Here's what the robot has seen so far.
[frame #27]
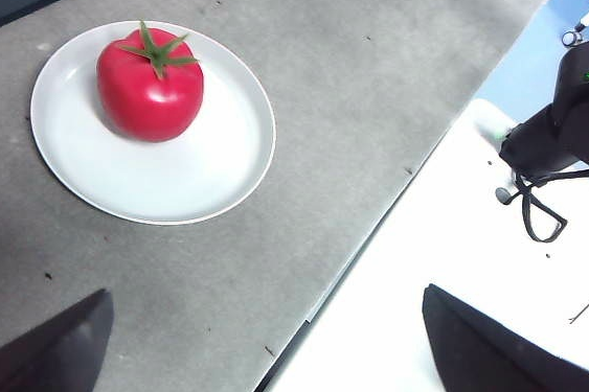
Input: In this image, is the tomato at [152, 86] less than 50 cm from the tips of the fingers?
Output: yes
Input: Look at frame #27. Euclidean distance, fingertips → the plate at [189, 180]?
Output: about 26.3 cm
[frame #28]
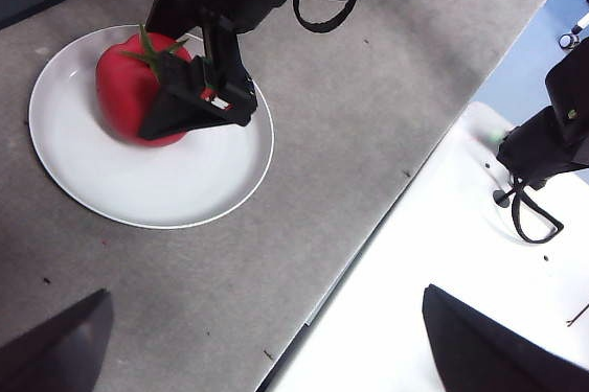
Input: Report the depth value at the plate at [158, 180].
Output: about 36.9 cm
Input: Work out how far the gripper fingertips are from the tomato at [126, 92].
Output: about 24.5 cm
